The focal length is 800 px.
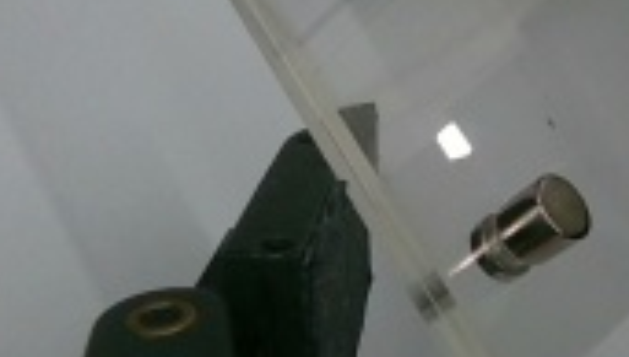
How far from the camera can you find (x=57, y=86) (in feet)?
0.475

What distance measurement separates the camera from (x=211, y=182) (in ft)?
0.480

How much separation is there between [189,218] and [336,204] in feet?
0.204

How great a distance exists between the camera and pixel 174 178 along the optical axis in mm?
145

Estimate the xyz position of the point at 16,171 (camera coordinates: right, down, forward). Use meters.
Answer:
(-0.046, -0.002, 0.138)

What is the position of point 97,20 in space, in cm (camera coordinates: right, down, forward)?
(-3.8, -2.9, 15.1)

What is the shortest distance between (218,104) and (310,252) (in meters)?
0.081

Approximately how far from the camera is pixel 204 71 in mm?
153

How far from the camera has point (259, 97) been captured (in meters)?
0.154

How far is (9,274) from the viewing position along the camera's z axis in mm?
133

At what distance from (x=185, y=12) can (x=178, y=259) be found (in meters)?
0.047

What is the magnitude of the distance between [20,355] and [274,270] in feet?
0.231

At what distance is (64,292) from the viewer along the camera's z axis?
0.134m

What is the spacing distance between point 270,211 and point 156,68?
77 mm

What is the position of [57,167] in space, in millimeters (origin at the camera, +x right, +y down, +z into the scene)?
(-41, -2, 140)

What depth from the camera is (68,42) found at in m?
0.148

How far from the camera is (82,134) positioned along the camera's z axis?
0.470 ft
